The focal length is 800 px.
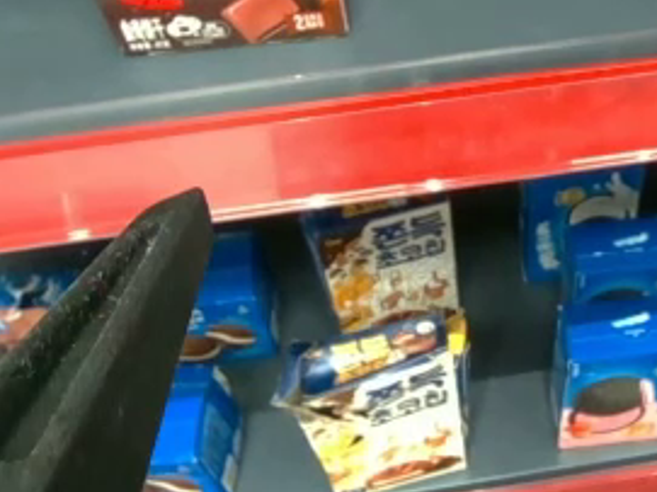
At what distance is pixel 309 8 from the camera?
0.30 m

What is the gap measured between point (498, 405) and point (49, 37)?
0.44m

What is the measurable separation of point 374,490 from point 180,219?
0.51 metres

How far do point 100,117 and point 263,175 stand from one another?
0.202 feet

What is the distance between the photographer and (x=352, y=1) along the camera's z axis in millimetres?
325

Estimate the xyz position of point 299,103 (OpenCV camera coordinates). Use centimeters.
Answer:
(-0.9, -5.3, 30.1)

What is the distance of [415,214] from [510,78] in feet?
1.01

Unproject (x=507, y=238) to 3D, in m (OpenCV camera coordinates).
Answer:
(0.173, -0.007, 0.739)

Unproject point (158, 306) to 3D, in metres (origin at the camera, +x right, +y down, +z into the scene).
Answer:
(-0.021, 0.008, 0.107)

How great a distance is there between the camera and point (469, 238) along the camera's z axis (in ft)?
2.45

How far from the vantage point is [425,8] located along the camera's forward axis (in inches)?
12.42

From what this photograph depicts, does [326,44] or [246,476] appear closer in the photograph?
[326,44]

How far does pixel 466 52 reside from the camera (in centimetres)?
29.4

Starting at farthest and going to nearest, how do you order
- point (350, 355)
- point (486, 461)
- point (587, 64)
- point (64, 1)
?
point (486, 461)
point (350, 355)
point (64, 1)
point (587, 64)

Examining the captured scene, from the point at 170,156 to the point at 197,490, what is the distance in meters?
0.37

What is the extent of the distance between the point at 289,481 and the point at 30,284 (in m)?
0.26

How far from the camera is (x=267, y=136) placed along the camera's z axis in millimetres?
299

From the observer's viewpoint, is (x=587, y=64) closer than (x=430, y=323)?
Yes

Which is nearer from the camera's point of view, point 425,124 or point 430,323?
point 425,124

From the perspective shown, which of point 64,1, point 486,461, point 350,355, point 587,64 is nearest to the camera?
point 587,64

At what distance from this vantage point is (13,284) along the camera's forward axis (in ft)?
2.22

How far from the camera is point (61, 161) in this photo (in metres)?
0.31

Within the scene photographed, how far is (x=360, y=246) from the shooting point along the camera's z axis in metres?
0.61
